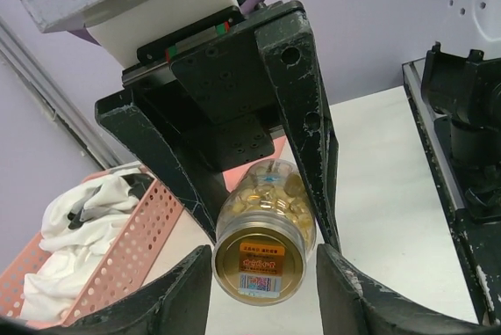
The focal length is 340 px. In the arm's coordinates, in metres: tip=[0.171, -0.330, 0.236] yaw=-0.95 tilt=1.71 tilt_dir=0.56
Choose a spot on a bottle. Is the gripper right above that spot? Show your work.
Bottle: at (266, 224)
Going straight down, the gripper lands at: (263, 251)
Error right in the picture ≈ 0.009 m
Error up in the picture ≈ -0.001 m
Picture right, in the arm's axes = (cos(yaw), sin(yaw)) = (cos(-0.95), sin(-0.95)) = (0.582, -0.813)
Picture up, in the arm's axes = (-sin(yaw), cos(yaw)) = (0.813, 0.582)
Move = error right × picture right + error up × picture up = 0.009 × (0.582, -0.813) + (-0.001) × (0.813, 0.582) = (0.004, -0.008) m
Target = tip + move = (0.171, -0.330) + (0.004, -0.008) = (0.175, -0.338) m
Distance to move = √(0.004² + (-0.008)²) = 0.009 m
Lined up (within 0.02 m)? 0.009 < 0.02, so yes
